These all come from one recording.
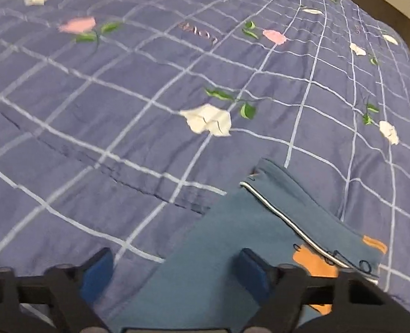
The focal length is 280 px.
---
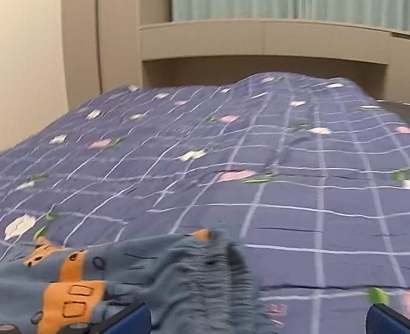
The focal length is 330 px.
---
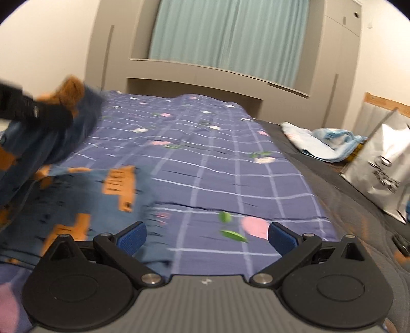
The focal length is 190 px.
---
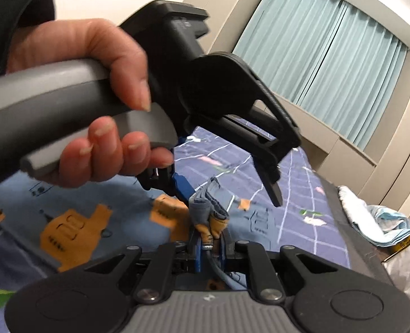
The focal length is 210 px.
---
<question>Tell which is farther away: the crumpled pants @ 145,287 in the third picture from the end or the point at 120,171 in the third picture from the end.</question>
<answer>the point at 120,171 in the third picture from the end</answer>
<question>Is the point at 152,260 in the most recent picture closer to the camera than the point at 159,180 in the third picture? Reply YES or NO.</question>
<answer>YES</answer>
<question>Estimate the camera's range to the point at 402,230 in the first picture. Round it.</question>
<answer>0.22 m</answer>
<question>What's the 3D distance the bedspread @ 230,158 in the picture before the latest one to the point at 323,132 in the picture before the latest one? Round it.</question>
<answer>0.81 m</answer>
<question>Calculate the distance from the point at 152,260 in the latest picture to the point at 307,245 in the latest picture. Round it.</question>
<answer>0.29 m</answer>
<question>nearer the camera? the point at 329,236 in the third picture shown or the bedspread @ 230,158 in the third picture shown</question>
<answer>the point at 329,236 in the third picture shown</answer>
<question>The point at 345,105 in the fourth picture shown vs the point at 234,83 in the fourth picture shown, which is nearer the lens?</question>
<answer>the point at 234,83 in the fourth picture shown</answer>
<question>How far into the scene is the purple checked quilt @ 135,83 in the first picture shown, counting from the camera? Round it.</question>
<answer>0.26 m</answer>
